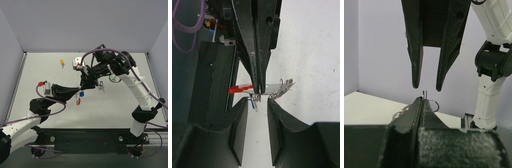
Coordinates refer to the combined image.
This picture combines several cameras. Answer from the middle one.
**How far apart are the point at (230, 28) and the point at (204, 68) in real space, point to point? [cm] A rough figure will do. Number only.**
36

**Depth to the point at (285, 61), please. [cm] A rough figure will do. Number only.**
50

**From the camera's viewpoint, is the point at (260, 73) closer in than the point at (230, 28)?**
Yes

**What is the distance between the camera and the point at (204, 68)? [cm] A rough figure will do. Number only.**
53

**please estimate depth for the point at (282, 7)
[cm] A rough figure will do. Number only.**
52

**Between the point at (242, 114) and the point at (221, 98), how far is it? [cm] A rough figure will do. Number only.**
43

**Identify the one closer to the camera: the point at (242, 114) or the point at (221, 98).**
point at (242, 114)

